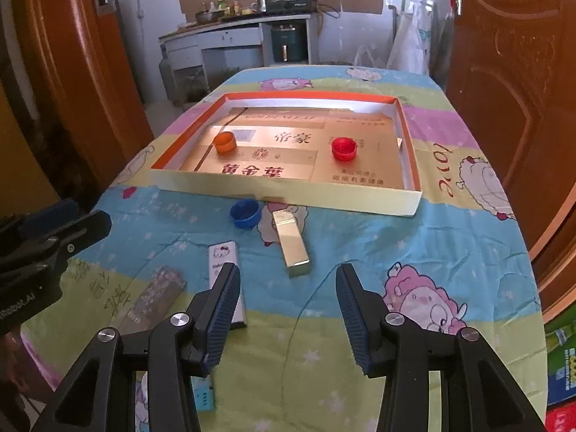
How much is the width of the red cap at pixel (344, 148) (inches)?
1.3 inches
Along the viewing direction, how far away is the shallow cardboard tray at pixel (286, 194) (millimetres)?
252 millimetres
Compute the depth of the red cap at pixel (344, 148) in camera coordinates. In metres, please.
0.307 metres
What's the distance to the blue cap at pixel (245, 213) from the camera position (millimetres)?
253 millimetres
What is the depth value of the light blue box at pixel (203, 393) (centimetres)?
12.9 centimetres
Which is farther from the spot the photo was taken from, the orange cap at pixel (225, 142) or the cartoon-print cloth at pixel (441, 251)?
the orange cap
